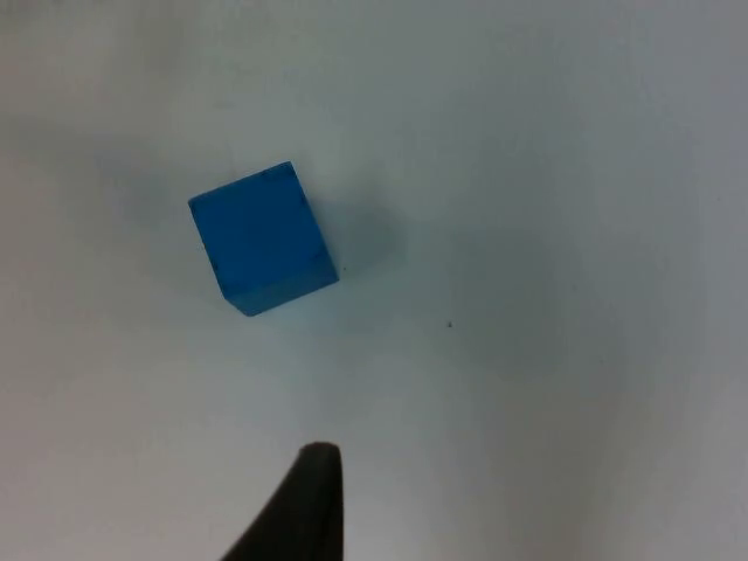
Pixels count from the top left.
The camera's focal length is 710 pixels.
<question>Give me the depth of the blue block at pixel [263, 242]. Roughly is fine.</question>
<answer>The blue block at pixel [263, 242] sits about 0.31m away.</answer>
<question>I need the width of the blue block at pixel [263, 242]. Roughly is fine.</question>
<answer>roughly 0.05m</answer>
